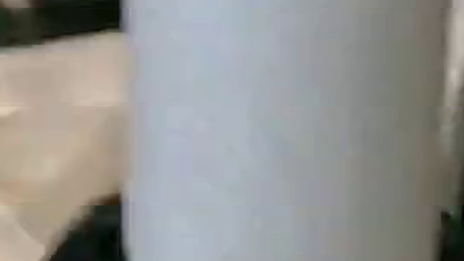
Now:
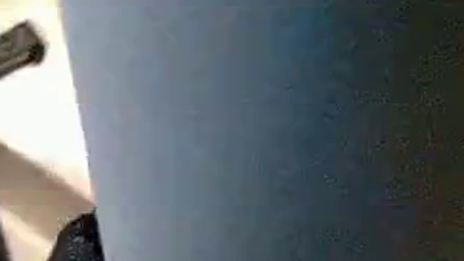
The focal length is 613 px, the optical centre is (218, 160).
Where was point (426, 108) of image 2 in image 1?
moved
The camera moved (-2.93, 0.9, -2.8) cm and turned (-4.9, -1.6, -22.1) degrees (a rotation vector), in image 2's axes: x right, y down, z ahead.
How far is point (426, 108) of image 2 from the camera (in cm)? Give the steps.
Same point in image 1: it moved, so can't triangulate
Depth ≈ 4.0 cm
